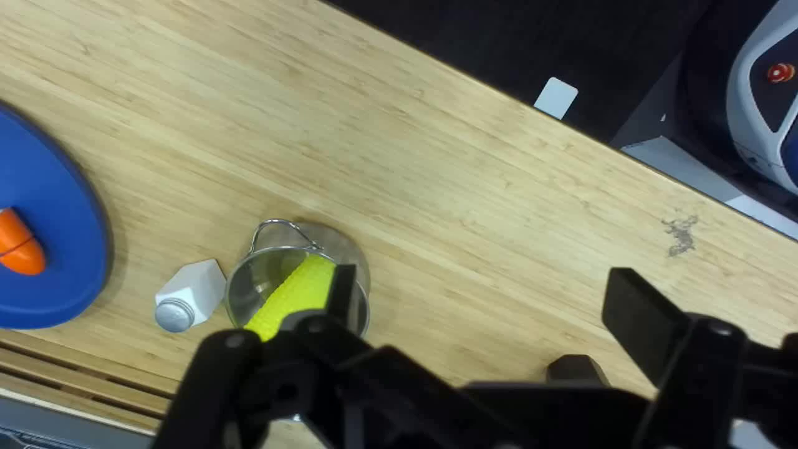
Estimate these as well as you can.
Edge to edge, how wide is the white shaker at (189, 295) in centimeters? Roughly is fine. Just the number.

5

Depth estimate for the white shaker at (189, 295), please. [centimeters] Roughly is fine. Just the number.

38

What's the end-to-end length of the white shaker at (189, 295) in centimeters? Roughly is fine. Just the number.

7

